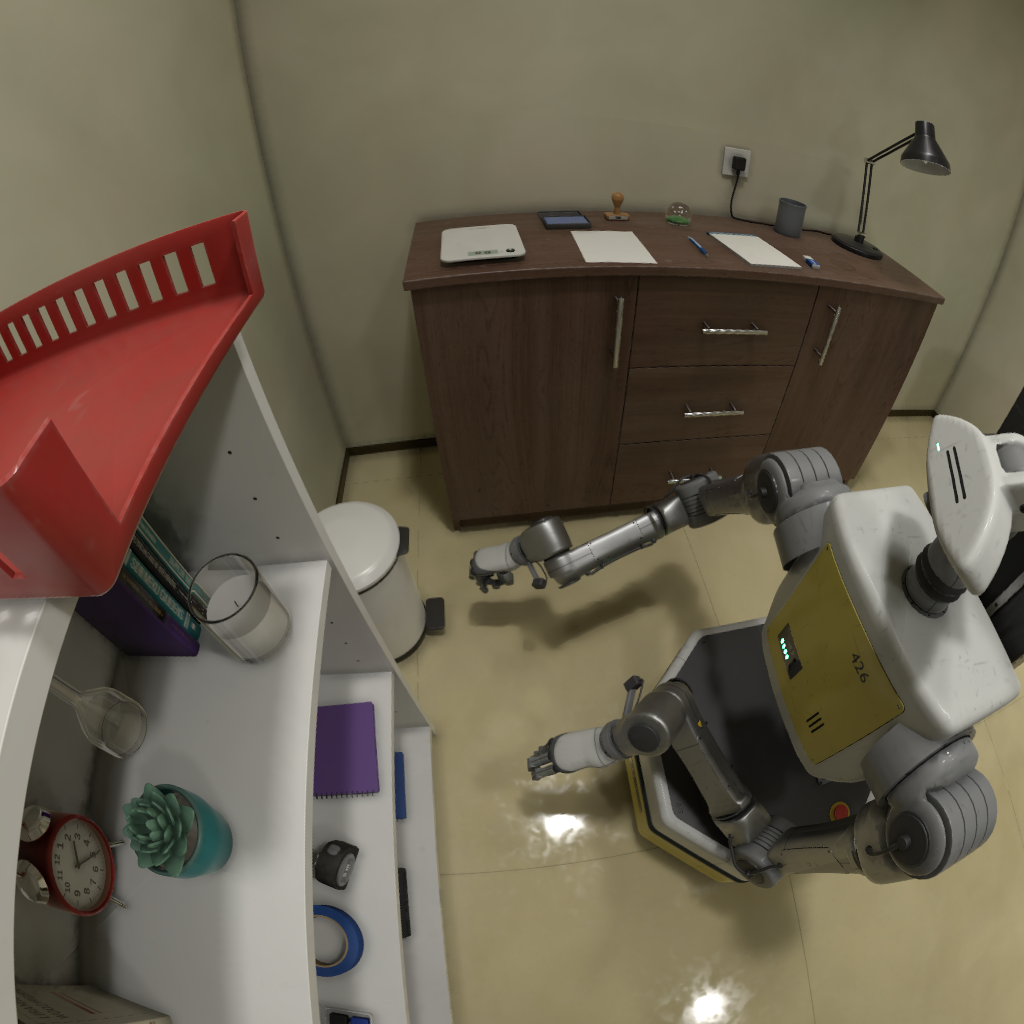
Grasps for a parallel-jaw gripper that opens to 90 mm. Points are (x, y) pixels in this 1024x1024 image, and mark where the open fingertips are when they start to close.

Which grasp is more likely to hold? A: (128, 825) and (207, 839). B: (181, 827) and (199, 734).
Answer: A

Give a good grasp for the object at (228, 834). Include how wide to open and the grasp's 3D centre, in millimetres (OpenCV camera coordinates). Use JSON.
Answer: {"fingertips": [[169, 881], [175, 778]], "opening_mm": 90, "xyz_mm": [-274, 255, 286]}

